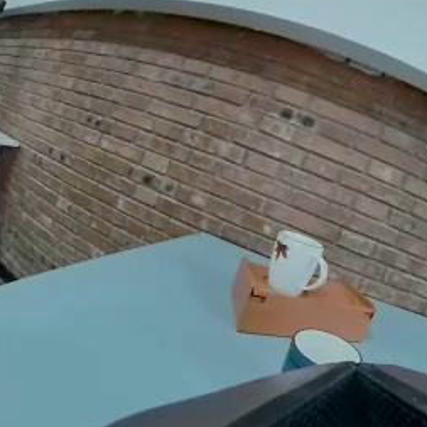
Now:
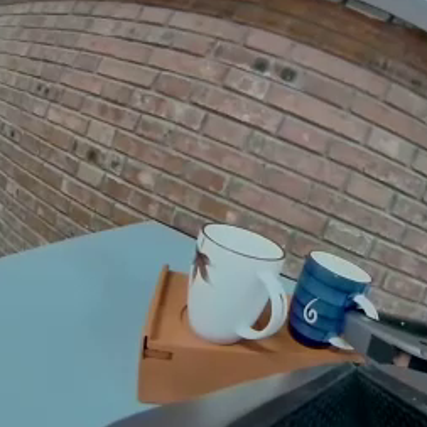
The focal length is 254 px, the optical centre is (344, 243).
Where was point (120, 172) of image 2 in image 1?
[174, 195]
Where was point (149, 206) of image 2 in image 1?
[200, 221]
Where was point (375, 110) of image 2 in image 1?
[373, 147]
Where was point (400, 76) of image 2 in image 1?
[392, 120]
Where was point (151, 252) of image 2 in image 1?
[212, 254]
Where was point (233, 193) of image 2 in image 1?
[269, 211]
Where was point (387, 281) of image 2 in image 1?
[386, 275]
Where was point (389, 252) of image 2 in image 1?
[387, 253]
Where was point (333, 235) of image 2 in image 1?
[345, 241]
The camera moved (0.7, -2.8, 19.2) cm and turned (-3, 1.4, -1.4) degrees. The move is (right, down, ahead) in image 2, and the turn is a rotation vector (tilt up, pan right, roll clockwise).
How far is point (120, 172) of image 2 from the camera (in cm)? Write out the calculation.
Same point in image 1: (174, 195)
Lens distortion: too large to triangulate
Depth ≈ 51.3 cm
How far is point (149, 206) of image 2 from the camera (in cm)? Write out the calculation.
Same point in image 1: (200, 221)
Lens distortion: too large to triangulate
Depth ≈ 53.5 cm
